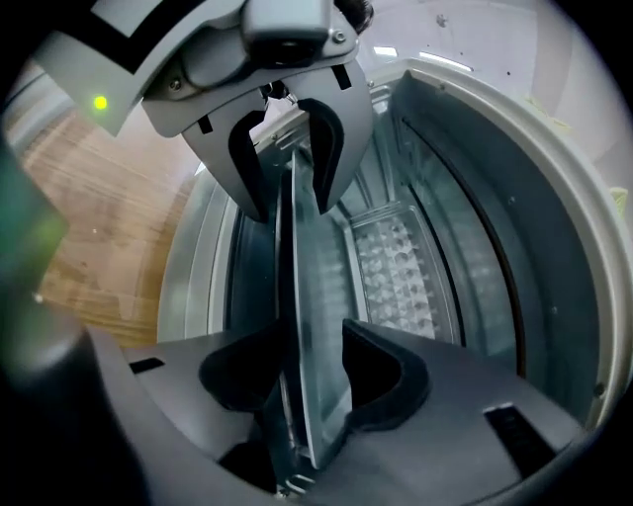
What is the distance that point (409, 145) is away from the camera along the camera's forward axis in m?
0.153

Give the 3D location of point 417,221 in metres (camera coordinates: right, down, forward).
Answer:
(0.192, -0.054, 0.252)

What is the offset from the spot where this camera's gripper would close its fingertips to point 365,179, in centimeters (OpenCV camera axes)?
(7.9, -16.0, 10.1)

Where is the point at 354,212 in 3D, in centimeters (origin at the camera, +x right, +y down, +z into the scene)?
(7.3, -7.4, 28.7)

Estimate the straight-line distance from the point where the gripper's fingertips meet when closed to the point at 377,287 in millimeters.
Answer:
189

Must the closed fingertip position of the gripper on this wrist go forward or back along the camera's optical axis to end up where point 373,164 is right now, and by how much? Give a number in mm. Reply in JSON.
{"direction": "forward", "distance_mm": 77}

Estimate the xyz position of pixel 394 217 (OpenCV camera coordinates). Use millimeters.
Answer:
(155, -65, 280)

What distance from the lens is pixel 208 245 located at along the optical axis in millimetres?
103

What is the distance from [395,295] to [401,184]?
0.192 meters

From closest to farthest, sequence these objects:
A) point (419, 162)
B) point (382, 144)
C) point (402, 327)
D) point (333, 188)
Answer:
1. point (333, 188)
2. point (382, 144)
3. point (419, 162)
4. point (402, 327)

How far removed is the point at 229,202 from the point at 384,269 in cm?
25.9

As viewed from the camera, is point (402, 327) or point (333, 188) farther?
point (402, 327)

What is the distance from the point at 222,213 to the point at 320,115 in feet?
0.367

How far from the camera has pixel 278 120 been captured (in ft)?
0.439

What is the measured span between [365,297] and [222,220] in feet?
0.817

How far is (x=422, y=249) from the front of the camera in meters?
0.235

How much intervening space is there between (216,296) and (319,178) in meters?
0.118

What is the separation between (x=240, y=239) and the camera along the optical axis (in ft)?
0.439

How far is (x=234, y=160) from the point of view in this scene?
7.2cm

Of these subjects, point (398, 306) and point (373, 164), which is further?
point (398, 306)

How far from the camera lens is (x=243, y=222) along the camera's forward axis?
5.57 inches

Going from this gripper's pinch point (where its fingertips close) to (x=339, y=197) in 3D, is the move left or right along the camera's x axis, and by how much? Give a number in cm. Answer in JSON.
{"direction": "right", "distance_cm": 2.4}

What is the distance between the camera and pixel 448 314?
182mm

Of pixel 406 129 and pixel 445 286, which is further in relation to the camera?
pixel 445 286

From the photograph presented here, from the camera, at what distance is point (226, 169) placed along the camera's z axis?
0.075m

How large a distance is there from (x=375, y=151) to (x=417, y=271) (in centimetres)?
20.3

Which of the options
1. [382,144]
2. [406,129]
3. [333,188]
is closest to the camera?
[333,188]
